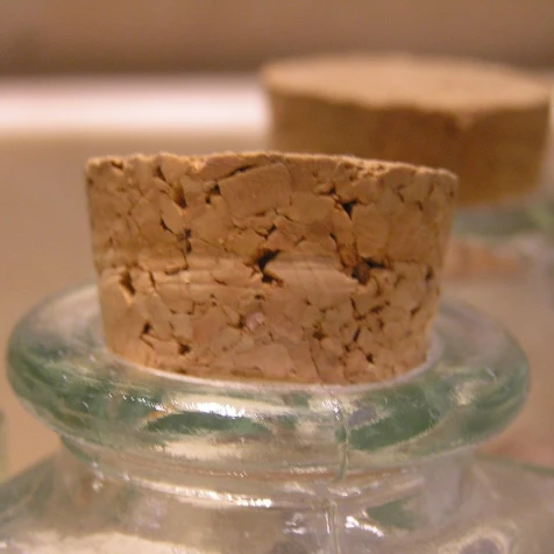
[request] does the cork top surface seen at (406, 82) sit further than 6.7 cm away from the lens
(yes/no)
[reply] yes
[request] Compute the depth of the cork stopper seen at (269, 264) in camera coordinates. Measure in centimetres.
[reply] 9.7 cm
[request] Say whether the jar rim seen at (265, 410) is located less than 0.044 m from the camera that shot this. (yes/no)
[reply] no
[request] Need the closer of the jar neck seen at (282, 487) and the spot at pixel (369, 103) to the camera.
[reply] the jar neck seen at (282, 487)
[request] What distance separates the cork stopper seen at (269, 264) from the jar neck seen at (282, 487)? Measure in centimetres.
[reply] 1.5 cm
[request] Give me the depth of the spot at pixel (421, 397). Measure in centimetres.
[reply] 9.9 cm
